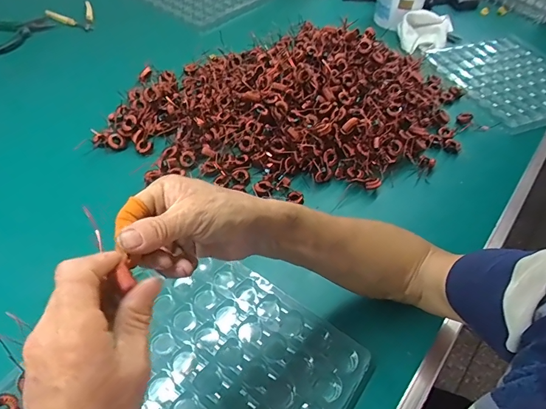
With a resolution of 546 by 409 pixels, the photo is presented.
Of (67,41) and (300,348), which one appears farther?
(67,41)

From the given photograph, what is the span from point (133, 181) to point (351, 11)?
0.78m

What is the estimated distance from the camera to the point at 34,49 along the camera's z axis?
0.79 m

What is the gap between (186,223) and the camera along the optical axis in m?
0.29

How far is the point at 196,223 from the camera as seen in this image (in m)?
0.29

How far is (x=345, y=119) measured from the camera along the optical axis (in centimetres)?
60.5

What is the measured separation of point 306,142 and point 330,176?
0.07m

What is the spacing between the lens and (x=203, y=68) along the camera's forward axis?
0.75 metres

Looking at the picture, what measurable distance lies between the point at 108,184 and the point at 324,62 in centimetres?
39.9

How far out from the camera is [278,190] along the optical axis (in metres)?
0.57

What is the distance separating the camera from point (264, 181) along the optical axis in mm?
593

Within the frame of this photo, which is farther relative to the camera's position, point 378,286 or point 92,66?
point 92,66

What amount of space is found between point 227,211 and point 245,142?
32.8 cm

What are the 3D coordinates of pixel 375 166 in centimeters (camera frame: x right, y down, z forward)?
(15.8, -5.8, 60.3)

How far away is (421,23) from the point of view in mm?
926

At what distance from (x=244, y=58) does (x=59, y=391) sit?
0.71 m

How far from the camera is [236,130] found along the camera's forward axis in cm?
63.3

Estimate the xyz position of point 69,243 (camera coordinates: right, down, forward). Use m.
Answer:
(-0.272, 0.052, 0.540)

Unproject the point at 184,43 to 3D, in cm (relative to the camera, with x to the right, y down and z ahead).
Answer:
(-18.0, -32.8, 82.2)

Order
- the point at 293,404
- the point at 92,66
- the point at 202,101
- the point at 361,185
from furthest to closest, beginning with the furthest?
the point at 92,66
the point at 202,101
the point at 361,185
the point at 293,404

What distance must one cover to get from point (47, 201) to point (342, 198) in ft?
1.38

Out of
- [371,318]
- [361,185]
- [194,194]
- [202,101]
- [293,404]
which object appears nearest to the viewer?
[194,194]

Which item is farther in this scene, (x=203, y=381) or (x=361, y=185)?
(x=361, y=185)
